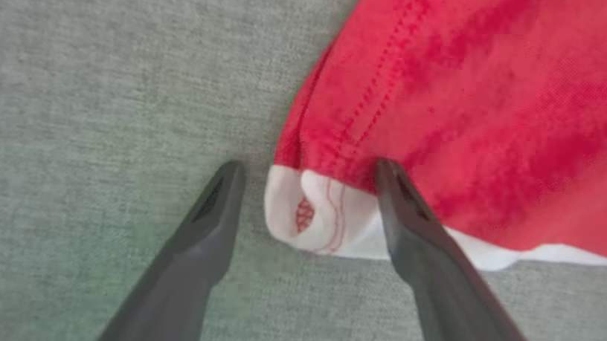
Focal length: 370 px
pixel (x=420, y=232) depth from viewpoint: 79 mm
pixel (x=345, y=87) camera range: 96 mm
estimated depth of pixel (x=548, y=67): 102 mm
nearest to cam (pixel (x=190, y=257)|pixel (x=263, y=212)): pixel (x=190, y=257)
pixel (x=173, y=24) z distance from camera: 88 mm
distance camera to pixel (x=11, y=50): 83 mm
